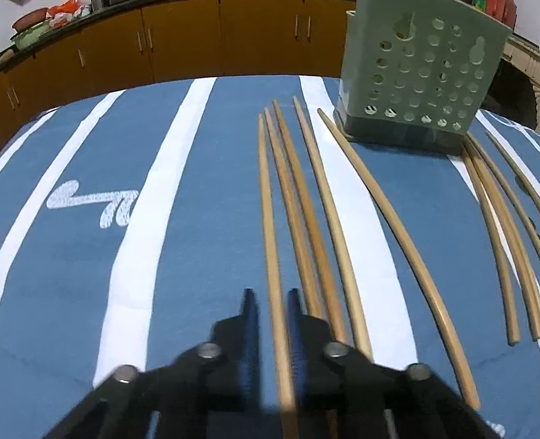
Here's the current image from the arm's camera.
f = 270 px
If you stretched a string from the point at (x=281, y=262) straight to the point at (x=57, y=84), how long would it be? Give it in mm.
approximately 1792 mm
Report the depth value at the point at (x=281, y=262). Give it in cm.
approximately 14.5 cm
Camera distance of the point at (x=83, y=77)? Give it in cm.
approximately 111.8 cm
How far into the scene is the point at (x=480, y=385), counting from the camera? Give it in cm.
approximately 9.1 cm
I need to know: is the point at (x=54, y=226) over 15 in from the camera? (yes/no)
no
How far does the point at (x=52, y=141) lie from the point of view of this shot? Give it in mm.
approximately 242 mm
